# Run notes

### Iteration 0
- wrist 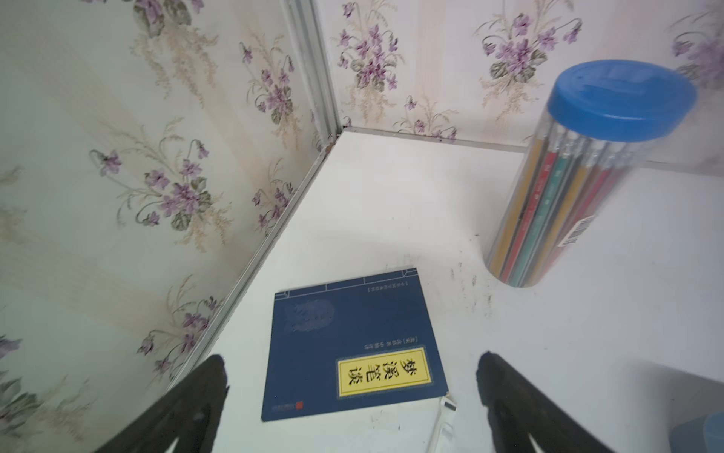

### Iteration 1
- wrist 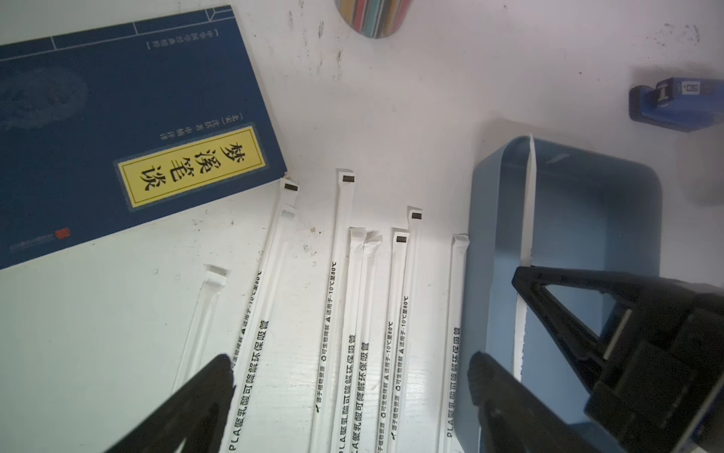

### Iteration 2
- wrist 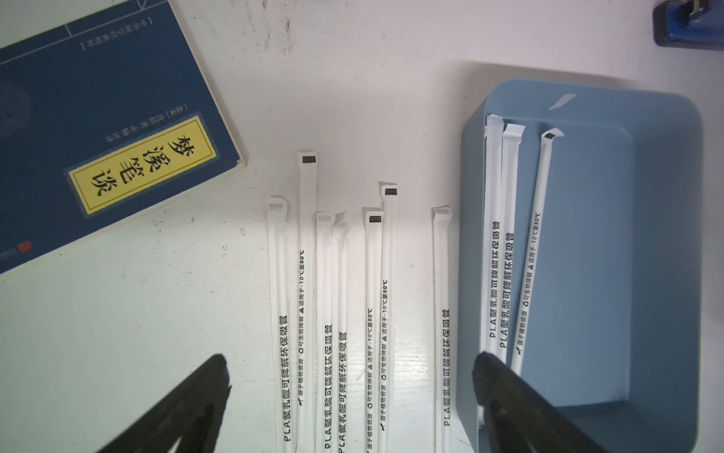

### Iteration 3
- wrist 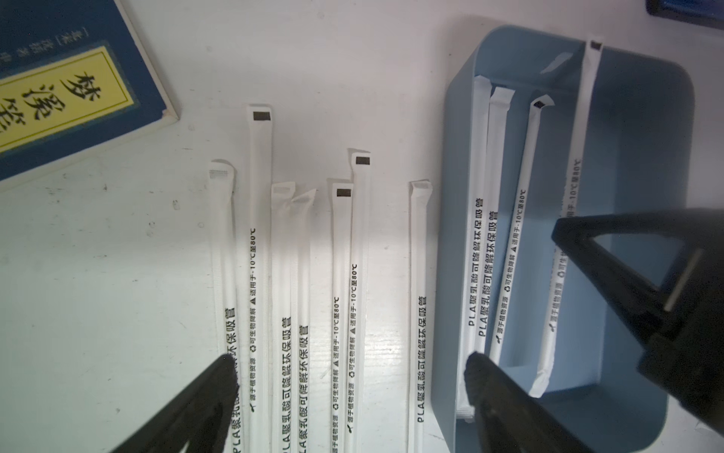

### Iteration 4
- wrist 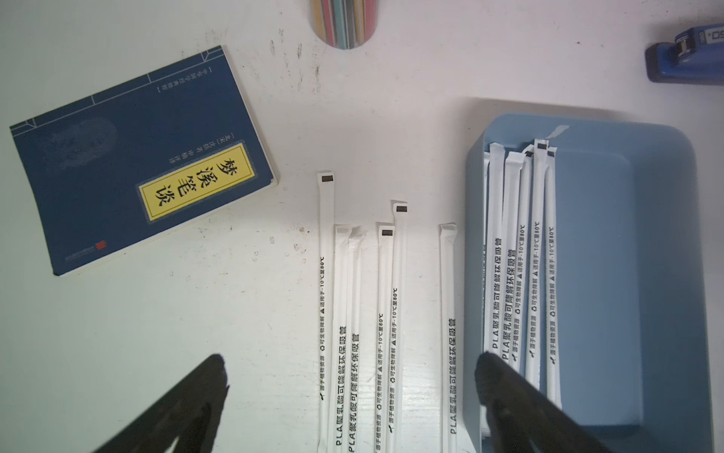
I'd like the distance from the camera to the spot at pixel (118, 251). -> 0.205 m.
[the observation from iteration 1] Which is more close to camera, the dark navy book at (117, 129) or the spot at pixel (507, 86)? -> The dark navy book at (117, 129).
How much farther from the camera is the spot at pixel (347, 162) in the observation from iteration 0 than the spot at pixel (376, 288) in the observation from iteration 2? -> 0.261 m.
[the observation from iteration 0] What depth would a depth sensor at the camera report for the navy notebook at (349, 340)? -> 0.279 m.
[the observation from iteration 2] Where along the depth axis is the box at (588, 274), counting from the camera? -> 0.226 m.
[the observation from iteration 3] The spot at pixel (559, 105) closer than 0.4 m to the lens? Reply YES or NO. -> YES.
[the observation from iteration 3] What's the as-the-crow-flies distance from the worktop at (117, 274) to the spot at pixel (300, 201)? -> 0.113 m.
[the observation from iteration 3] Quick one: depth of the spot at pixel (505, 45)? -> 0.162 m.
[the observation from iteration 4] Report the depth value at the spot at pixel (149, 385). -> 0.209 m.
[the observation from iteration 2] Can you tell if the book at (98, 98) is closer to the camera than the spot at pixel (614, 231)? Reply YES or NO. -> YES.
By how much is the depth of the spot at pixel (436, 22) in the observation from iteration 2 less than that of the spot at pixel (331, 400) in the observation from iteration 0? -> 0.035 m.
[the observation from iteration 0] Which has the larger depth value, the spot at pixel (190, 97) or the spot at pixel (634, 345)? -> The spot at pixel (190, 97).
